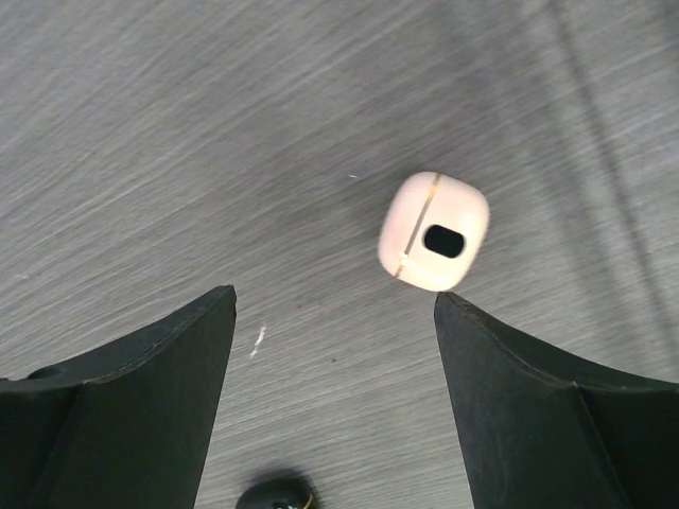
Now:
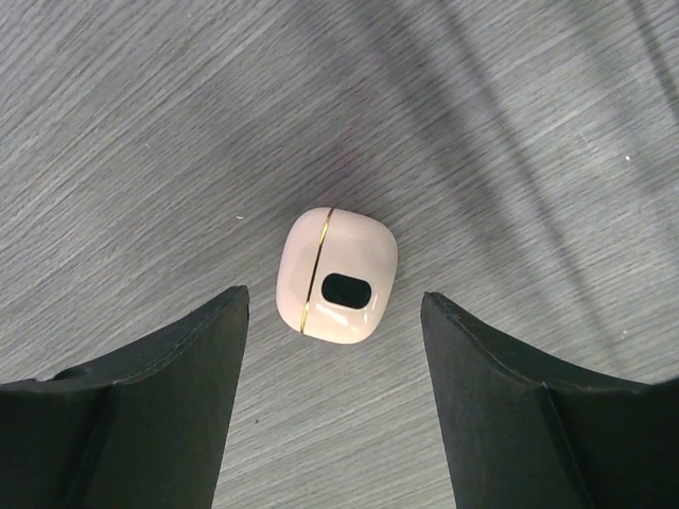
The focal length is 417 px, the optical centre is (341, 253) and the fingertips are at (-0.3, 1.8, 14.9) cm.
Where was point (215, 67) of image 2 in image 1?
[356, 48]
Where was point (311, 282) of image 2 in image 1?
[411, 237]
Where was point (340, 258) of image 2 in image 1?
[440, 217]
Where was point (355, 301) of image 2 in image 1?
[450, 253]
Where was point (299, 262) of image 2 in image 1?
[402, 218]
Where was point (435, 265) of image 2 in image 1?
[517, 235]
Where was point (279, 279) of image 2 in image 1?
[382, 231]
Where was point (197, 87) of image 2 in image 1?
[338, 63]
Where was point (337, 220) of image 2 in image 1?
[442, 184]
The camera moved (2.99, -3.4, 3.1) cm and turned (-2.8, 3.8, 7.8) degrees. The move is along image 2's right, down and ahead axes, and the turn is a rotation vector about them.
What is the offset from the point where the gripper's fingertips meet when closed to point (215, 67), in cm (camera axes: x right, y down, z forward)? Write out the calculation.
Match in image 1: (356, 48)
Lens distortion: small
Without the rotation = (356, 48) rotated by (2.8, -3.8, -7.8) degrees = (298, 23)
Shift in x = 298 − 215 = 83 px
Pixels from centre = 298 − 341 = -43 px
Depth = (focal length × move right − pixels from centre × move ahead) ÷ shift = (417 × 2.99 − (-43) × 3.1) ÷ 83 = (1246.83 − (-133.3)) ÷ 83 = 1380.13 ÷ 83 = 16.6 cm
Right of the camera = (x − centre x) × depth ÷ focal length = (215 − 341) × 16.6 ÷ 417 = -5.0 cm
Down from the camera = (y − centre y) × depth ÷ focal length = (67 − 253) × 16.6 ÷ 417 = -7.4 cm
From the fingertips = (right, down, depth) − fingertips = (-5.0, -7.4, 16.6) − (-0.3, 1.8, 14.9) = (-4.7, -9.2, 1.7) cm
Is that point where the fingertips would close? no
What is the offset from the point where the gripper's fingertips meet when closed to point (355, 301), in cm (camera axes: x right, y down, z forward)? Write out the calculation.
Match in image 1: (450, 253)
Lens distortion: small
Without the rotation = (450, 253) rotated by (2.8, -3.8, -7.8) degrees = (419, 220)
Shift in y = 220 − 301 = -81 px
Pixels from centre = 220 − 253 = -33 px
Depth = (focal length × move down − pixels from centre × move ahead) ÷ shift = (417 × (-3.4) − (-33) × 3.1) ÷ (-81) = (-1417.8 − (-102.3)) ÷ (-81) = -1315.5 ÷ (-81) = 16.2 cm
Right of the camera = (x − centre x) × depth ÷ focal length = (355 − 341) × 16.2 ÷ 417 = 0.5 cm
Down from the camera = (y − centre y) × depth ÷ focal length = (301 − 253) × 16.2 ÷ 417 = 1.9 cm
From the fingertips = (right, down, depth) − fingertips = (0.5, 1.9, 16.2) − (-0.3, 1.8, 14.9) = (0.8, 0.1, 1.3) cm
Is that point where the fingertips would close? maybe
